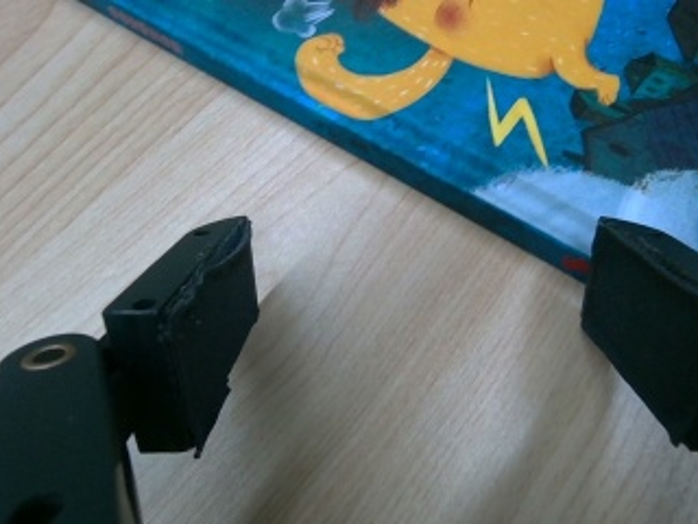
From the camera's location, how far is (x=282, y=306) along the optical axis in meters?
0.105

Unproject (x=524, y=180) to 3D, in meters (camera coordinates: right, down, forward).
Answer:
(0.038, -0.018, 0.100)

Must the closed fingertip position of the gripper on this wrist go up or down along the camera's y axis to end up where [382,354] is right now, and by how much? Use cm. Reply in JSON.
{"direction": "down", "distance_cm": 2.4}

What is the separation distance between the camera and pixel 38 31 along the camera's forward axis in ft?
0.486

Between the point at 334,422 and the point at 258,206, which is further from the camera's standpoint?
the point at 258,206

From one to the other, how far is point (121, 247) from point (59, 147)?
37 millimetres

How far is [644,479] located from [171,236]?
0.369 ft

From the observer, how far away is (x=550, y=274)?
10.1 centimetres

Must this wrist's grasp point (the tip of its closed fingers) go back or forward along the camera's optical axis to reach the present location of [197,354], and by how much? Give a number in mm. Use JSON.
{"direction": "back", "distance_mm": 33}

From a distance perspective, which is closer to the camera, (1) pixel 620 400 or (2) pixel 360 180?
(1) pixel 620 400

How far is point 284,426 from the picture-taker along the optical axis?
0.311 ft

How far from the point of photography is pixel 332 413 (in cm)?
9.5

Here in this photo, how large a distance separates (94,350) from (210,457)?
0.037 metres

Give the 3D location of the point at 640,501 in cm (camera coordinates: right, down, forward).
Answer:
(5.5, 4.5, 8.4)

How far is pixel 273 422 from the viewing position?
0.313ft

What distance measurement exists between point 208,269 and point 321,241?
37 millimetres

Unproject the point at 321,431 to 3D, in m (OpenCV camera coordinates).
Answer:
(-0.005, 0.033, 0.094)

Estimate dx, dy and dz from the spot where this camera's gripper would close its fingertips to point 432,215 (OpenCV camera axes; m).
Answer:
(0.006, -0.007, 0.006)

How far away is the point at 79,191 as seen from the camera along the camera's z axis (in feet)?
0.400

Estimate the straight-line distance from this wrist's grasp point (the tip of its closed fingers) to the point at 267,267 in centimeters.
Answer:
3.3

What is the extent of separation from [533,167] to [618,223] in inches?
0.98

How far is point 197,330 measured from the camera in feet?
0.241

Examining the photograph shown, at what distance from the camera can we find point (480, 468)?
0.291 feet

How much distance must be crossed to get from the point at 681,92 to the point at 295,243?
9.9 cm

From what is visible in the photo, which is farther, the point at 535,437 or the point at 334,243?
the point at 334,243
